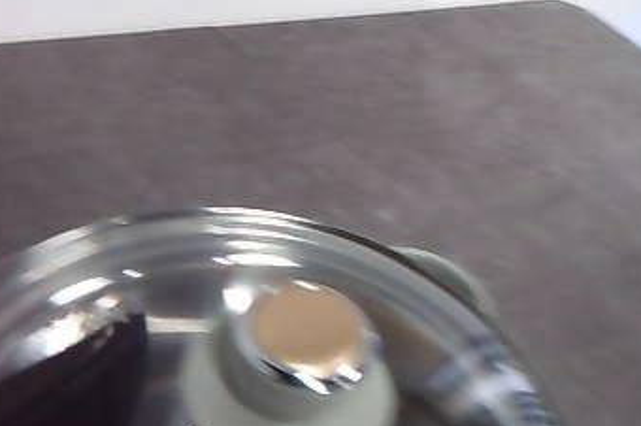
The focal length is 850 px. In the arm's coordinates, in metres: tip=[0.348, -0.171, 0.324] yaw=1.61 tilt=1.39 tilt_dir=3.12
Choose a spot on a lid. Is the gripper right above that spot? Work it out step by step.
Lid: pixel (68, 279)
Spot straight below the gripper: below the image
Gap right in the image ≈ -0.105 m
Gap up in the image ≈ 0.170 m
Image right, in the arm's axes = (cos(yaw), sin(yaw)) = (cos(1.61), sin(1.61)) = (-0.039, 0.999)
Image up, in the arm's axes = (-sin(yaw), cos(yaw)) = (-0.999, -0.039)
Move = gap right × image right + gap up × image up = -0.105 × (-0.039, 0.999) + 0.170 × (-0.999, -0.039) = (-0.166, -0.112) m
Target = tip + move = (0.348, -0.171) + (-0.166, -0.112) = (0.182, -0.283) m
Distance to move = √((-0.166)² + (-0.112)²) = 0.200 m
Lined up (within 0.02 m)? 0.200 ≥ 0.02, so no
